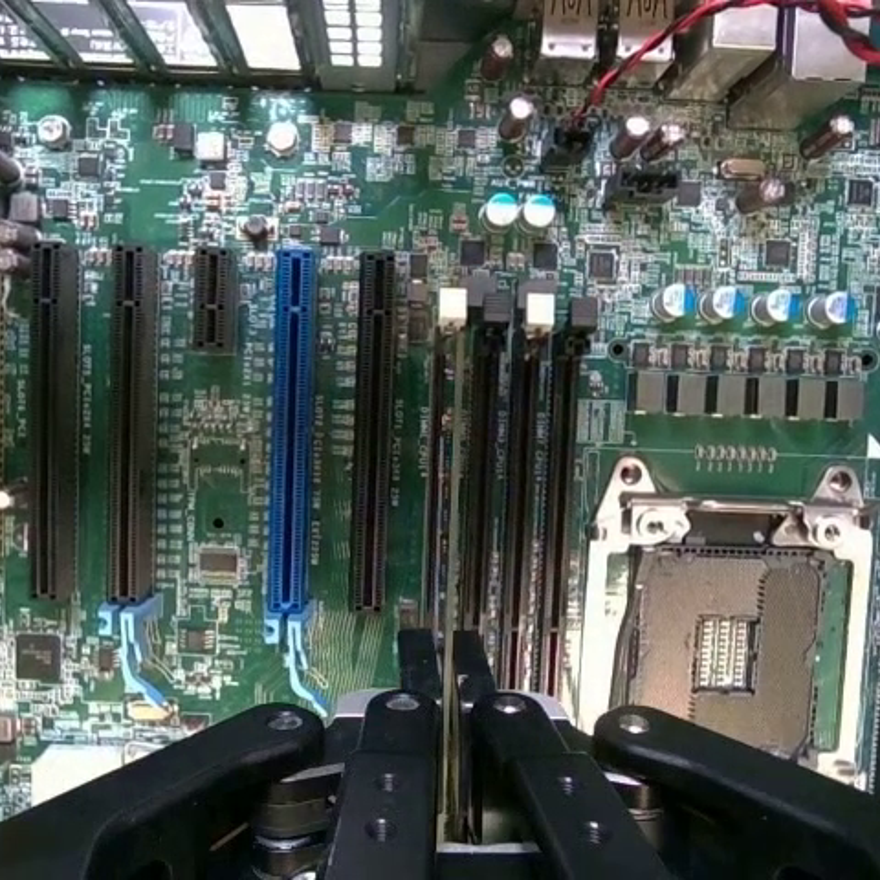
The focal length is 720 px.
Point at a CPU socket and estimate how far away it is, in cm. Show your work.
Location: (734, 642)
Edge pixels: (581, 609), (867, 626)
Apparent size = √((867 − 581)² + (626 − 609)²) = 287 px
Physical size ≈ 7.7 cm
Depth = focal length × physical size ÷ apparent size = 720 × 7.7 ÷ 287 = 19.3 cm
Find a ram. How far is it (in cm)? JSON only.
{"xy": [450, 461], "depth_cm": 18.7}
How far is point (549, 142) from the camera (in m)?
0.176
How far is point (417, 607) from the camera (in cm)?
19.1
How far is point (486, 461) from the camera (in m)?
0.186
